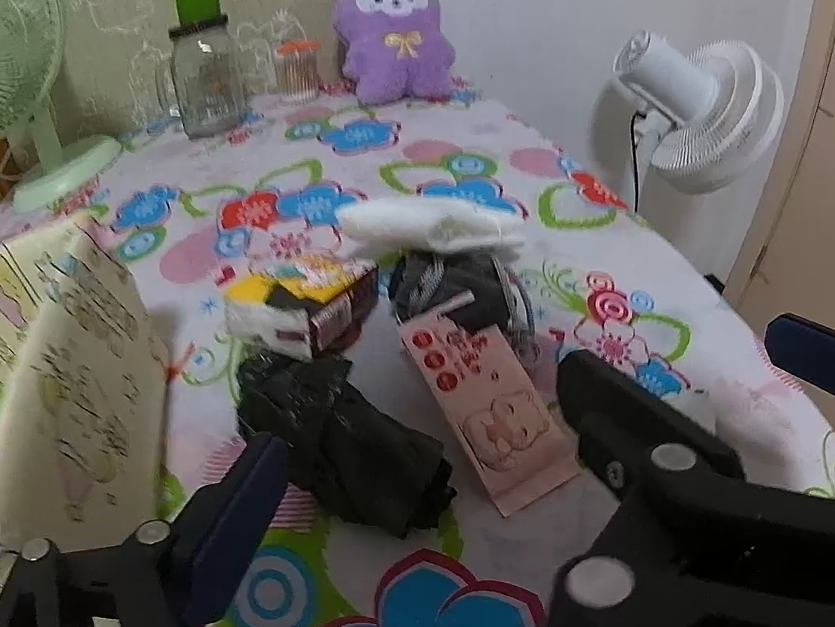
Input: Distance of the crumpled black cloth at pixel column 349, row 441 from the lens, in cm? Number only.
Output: 15.9
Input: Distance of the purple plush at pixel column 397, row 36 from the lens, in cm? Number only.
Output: 47.4
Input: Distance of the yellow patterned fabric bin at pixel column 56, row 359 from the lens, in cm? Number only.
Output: 10.8
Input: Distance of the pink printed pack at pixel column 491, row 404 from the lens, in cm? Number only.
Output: 18.7
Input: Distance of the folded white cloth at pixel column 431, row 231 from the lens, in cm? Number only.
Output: 20.6
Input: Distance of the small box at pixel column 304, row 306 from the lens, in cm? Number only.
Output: 19.2
